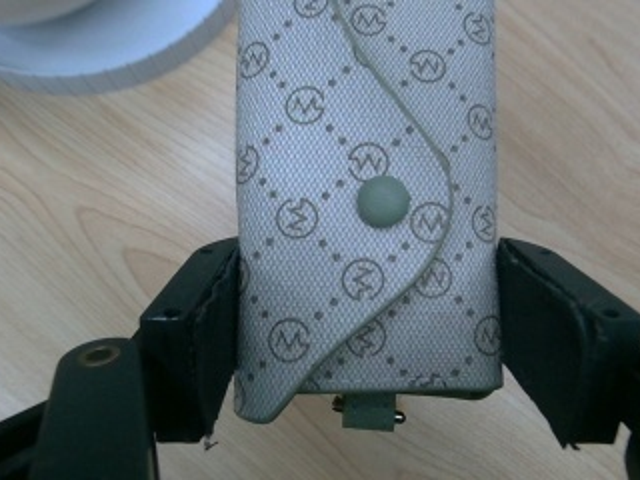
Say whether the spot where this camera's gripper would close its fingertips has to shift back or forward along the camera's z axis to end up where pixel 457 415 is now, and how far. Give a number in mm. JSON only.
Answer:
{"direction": "forward", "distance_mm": 69}

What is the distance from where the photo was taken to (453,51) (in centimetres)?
8.5

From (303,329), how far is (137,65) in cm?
17.0

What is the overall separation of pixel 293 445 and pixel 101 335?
92 millimetres

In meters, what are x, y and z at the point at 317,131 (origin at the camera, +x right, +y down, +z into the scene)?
(0.000, -0.020, 0.080)

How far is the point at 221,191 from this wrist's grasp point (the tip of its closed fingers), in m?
0.106

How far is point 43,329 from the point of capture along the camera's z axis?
18.3 centimetres

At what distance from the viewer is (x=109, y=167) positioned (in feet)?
0.649

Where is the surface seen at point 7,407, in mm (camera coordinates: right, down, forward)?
(-125, 67, 177)

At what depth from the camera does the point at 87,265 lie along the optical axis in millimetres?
189

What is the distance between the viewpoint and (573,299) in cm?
6.6

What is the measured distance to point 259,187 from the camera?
7.9cm

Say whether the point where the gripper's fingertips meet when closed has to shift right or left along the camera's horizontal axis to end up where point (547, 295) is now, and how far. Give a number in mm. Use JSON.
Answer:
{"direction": "right", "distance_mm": 26}

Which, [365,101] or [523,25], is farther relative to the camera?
[523,25]

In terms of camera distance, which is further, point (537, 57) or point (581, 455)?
point (537, 57)

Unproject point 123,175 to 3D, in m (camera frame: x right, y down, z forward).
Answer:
(-0.088, -0.029, 0.197)

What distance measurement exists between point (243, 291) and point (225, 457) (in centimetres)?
12.4

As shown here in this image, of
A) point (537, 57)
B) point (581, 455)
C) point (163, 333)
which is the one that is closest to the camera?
point (163, 333)

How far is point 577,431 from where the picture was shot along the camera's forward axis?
66mm

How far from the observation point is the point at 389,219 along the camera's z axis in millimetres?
75

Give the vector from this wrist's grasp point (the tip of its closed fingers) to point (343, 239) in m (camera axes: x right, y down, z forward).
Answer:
(-0.008, -0.007, -0.035)

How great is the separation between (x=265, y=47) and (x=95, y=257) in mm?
145

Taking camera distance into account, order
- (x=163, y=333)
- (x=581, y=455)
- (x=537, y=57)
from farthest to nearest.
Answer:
(x=537, y=57) > (x=581, y=455) > (x=163, y=333)

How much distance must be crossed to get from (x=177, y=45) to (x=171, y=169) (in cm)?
5.6

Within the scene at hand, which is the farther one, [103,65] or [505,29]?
[505,29]

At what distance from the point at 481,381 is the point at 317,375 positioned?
0.030 m

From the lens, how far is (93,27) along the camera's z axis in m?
0.198
